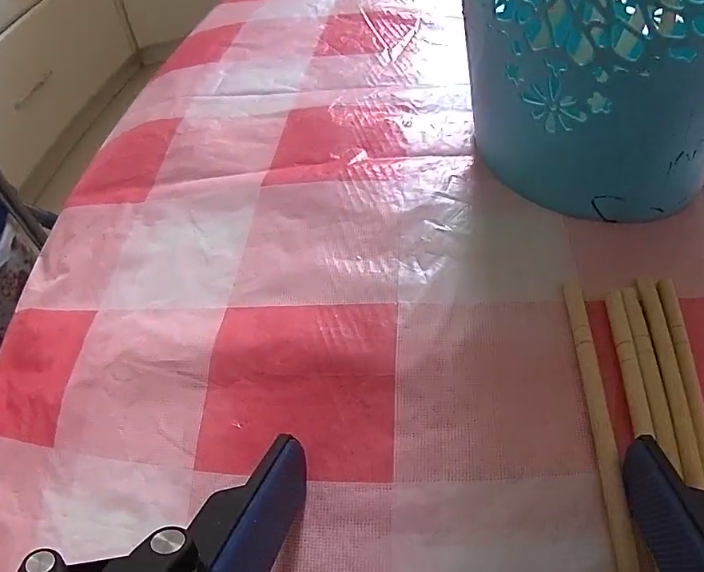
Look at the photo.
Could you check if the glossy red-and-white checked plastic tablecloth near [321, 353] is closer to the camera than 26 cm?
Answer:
Yes.
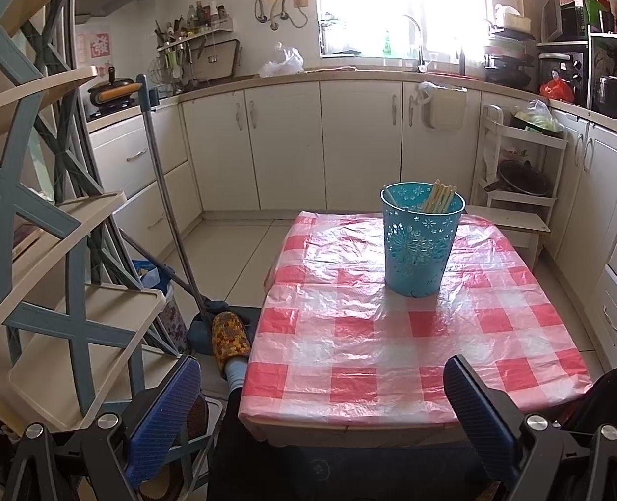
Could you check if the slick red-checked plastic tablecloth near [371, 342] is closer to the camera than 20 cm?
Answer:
No.
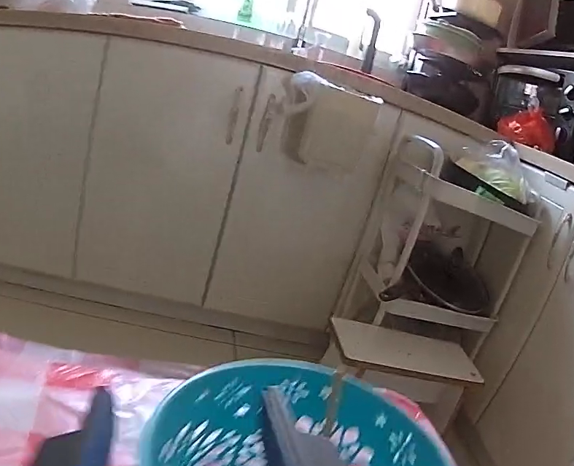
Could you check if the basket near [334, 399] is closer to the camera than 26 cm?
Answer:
Yes.
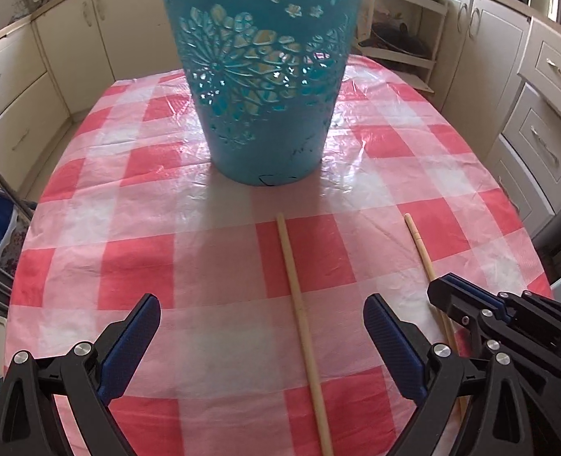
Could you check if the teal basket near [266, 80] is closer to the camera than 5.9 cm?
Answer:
No.
